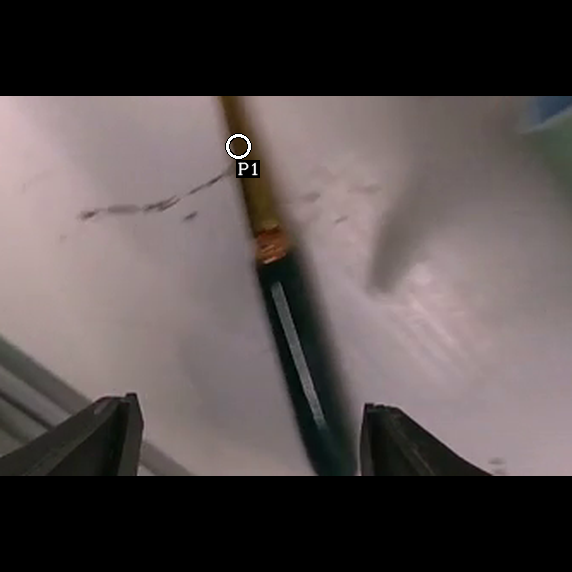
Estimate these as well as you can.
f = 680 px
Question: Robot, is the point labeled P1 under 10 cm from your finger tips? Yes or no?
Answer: Yes

